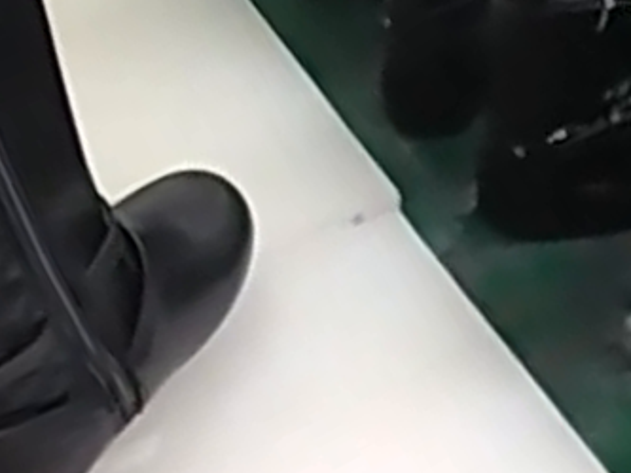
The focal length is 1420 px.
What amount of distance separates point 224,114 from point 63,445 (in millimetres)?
200

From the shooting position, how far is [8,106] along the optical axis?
382 mm

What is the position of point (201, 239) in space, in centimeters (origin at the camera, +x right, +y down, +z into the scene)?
(-4.3, 0.1, 53.4)

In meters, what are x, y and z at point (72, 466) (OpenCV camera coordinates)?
(-0.082, 0.077, 0.478)

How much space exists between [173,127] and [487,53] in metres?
0.155

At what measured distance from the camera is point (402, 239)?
588 millimetres

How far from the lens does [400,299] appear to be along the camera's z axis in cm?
56.4

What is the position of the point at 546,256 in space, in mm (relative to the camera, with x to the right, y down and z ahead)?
(105, 9, 653)

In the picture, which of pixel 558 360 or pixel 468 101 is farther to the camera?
pixel 468 101

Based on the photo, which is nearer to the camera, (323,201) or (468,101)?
(323,201)

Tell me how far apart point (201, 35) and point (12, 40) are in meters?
0.295

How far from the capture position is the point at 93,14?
0.657 metres

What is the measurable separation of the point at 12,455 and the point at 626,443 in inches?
9.99

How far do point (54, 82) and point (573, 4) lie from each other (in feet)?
0.757

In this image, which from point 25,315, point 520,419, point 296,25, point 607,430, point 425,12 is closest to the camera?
point 25,315

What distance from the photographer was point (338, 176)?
0.603 metres

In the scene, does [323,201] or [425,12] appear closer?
[323,201]

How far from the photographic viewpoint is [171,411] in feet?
1.711

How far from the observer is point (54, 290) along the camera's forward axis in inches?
17.26

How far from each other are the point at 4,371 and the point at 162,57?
0.257 meters

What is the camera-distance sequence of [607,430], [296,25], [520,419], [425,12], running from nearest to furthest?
[520,419] < [607,430] < [425,12] < [296,25]

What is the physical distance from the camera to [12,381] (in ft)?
1.435

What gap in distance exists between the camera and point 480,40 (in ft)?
2.160
